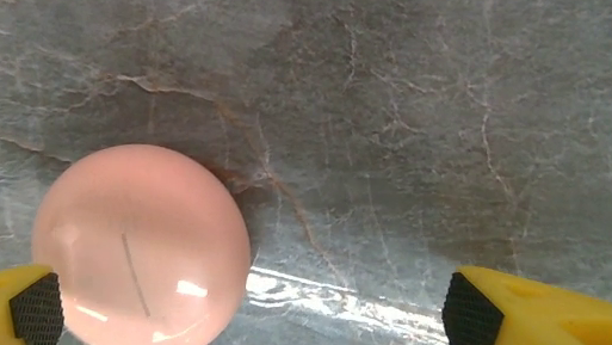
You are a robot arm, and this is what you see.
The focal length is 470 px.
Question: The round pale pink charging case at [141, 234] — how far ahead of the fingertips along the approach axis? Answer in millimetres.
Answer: 8 millimeters.

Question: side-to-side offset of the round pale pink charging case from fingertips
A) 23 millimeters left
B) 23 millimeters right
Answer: A) 23 millimeters left

